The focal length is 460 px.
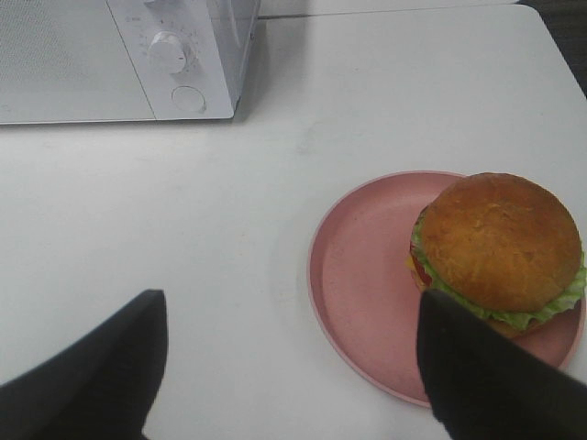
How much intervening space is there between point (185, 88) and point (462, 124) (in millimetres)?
306

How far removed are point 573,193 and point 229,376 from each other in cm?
35.1

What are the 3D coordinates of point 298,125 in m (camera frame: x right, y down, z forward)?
(0.006, -0.090, 0.532)

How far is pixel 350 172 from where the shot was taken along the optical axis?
47.4 cm

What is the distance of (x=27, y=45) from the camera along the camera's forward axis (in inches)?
18.44

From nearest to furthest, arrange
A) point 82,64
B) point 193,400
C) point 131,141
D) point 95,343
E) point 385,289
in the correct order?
point 95,343 → point 193,400 → point 385,289 → point 82,64 → point 131,141

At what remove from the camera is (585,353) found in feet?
1.119

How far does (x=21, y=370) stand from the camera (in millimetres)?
370

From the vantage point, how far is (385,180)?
424 mm

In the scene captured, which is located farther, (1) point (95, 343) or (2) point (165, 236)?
(2) point (165, 236)

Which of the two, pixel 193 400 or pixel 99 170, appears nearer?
pixel 193 400

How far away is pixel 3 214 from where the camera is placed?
0.483 metres

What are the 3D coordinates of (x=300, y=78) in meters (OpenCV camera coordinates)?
(0.009, -0.160, 0.592)

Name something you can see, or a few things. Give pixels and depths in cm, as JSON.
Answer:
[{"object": "burger", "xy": [500, 242], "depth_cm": 29.3}, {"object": "pink dish", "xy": [362, 276], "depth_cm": 38.6}]

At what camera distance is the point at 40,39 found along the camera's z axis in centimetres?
46.3

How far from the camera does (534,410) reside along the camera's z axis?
0.230 ft

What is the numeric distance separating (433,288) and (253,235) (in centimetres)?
17.6

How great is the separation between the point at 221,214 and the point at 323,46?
0.312 m
